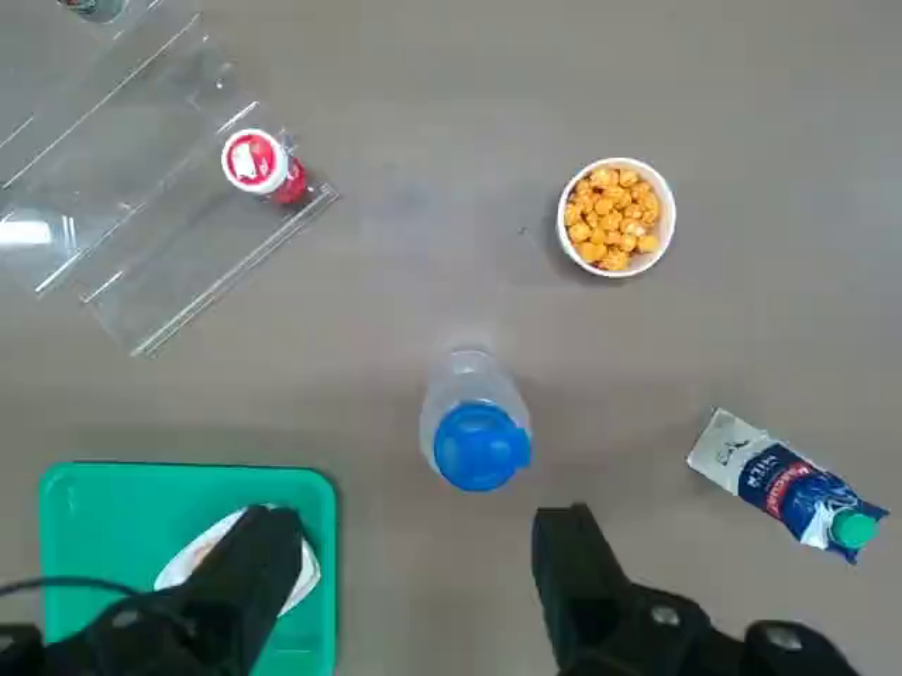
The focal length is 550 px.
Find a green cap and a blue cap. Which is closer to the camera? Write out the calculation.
Green cap: at (853, 528), depth ≈ 43.6 cm
Blue cap: at (481, 447), depth ≈ 37.0 cm
Compare the depths: 37.0 < 43.6
Closer: blue cap
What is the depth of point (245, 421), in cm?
62.3
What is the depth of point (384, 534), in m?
0.640
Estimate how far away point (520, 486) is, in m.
0.634
